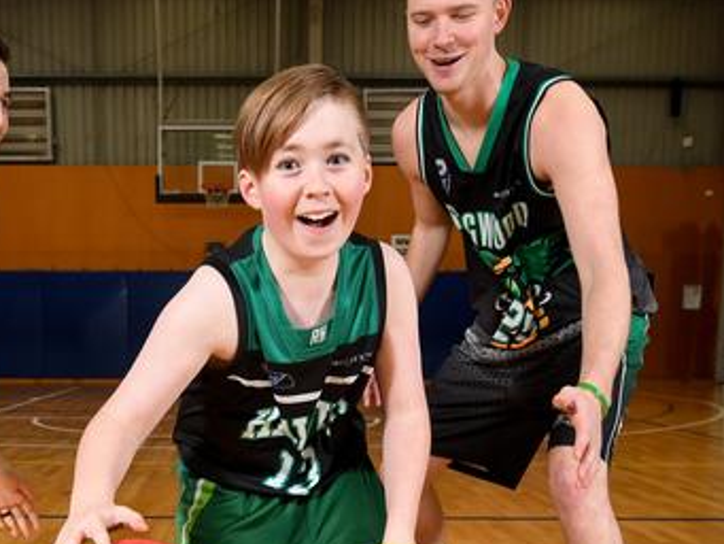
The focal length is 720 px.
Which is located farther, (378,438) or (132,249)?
(132,249)

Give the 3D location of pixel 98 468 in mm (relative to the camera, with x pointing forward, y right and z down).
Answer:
(1294, -492, 366)

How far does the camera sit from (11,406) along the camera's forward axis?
28.9ft

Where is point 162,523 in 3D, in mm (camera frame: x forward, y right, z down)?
(3895, -1118, 1409)

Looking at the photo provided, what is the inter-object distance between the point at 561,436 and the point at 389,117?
37.1 ft

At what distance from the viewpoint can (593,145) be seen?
1988 millimetres

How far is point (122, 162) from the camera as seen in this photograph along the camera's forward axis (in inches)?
493

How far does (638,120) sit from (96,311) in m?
10.1

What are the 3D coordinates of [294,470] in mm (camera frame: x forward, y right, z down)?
(1701, -164, 476)

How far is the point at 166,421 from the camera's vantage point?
26.0 feet

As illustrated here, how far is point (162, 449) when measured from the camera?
6242 mm

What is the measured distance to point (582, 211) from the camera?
76.2 inches

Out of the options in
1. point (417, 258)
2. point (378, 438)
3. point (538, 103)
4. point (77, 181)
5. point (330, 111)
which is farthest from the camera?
point (77, 181)

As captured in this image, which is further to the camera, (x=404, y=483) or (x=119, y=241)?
(x=119, y=241)

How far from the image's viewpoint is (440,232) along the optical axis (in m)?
2.54

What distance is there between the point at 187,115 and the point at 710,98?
9287 mm

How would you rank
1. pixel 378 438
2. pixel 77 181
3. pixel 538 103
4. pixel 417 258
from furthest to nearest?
pixel 77 181 > pixel 378 438 > pixel 417 258 > pixel 538 103

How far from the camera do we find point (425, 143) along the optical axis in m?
2.30

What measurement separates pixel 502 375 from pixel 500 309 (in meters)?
0.21

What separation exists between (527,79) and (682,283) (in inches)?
498

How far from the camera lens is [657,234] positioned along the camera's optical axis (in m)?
13.6

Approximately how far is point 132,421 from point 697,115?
14.3 m

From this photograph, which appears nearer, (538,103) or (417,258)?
(538,103)
